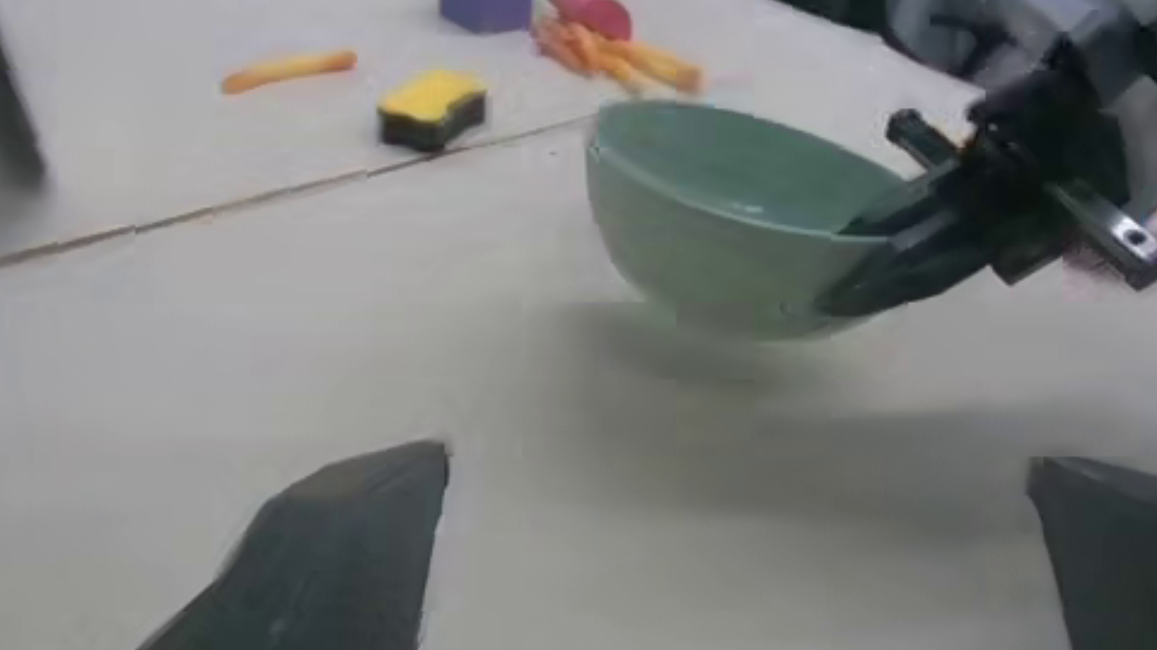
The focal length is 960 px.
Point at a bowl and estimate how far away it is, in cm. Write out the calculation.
Location: (754, 242)
Opposite edges: (588, 177), (855, 262)
Apparent size = √((855 − 588)² + (262 − 177)²) = 280 px
Real size ≈ 9.5 cm
Depth = focal length × real size / apparent size = 960 × 9.5 / 280 = 32.6 cm
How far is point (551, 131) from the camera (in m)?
0.526
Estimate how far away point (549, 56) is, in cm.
62.5
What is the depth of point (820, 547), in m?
0.301
